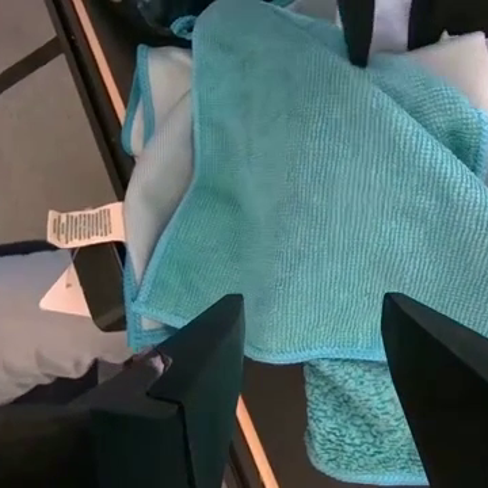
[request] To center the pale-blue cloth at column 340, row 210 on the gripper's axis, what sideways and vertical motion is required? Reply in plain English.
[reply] Go 0.5 inches right and 0.2 inches up.
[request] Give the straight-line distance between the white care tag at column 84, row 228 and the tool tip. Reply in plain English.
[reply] The white care tag at column 84, row 228 is 5.5 inches away.
